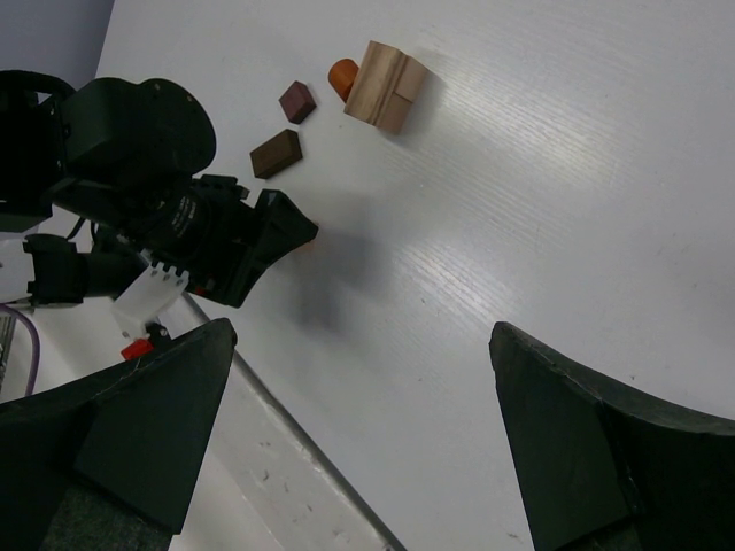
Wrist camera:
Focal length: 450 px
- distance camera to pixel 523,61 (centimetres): 33.2
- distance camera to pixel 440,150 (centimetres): 37.2
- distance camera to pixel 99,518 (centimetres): 8.1
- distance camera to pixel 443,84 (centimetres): 36.9
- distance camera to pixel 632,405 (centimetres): 7.8
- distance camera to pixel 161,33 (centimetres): 59.6
